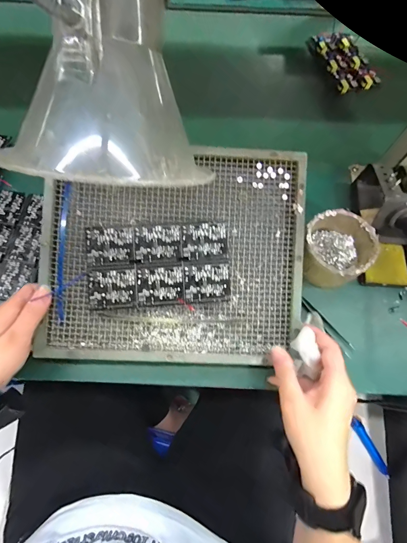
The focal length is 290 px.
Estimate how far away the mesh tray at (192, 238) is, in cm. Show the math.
Endpoints: (40, 255), (302, 255)
Physical size ≈ 30.2 cm
Size in pixels = 302 - 40 = 262 px
Depth = focal length * physical size / size in pixels = 290 * 30.2 / 262 = 33.4 cm
